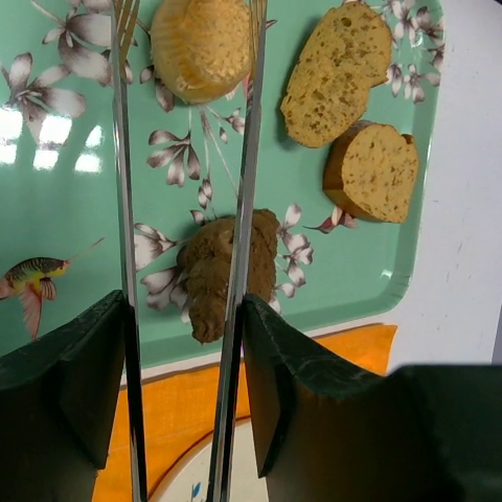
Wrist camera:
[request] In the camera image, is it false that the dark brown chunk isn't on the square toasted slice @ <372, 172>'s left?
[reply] Yes
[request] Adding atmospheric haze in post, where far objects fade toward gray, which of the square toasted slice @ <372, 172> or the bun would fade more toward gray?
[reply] The square toasted slice
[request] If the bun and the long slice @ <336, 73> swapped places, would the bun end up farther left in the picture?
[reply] No
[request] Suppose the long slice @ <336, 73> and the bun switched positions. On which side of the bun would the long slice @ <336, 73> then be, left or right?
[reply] Left
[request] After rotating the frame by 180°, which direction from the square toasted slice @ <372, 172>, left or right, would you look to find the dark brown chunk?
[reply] Right
